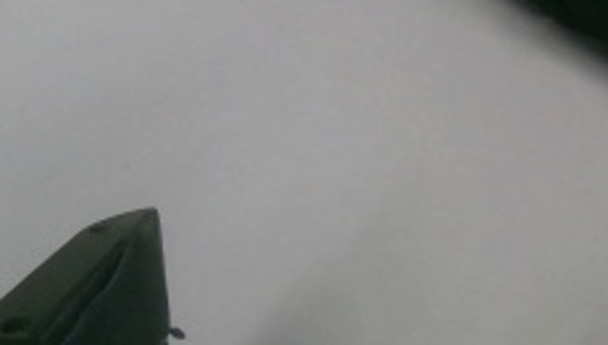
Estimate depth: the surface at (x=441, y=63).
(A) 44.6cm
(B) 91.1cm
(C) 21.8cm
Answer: C
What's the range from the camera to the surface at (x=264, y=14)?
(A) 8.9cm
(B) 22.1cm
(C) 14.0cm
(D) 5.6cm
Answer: B
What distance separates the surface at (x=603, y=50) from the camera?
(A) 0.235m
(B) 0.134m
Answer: A
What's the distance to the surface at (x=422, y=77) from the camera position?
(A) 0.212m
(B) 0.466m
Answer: A
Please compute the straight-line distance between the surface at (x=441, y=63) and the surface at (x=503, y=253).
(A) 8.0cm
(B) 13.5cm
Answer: A
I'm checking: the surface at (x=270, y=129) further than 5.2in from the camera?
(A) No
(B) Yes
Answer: B
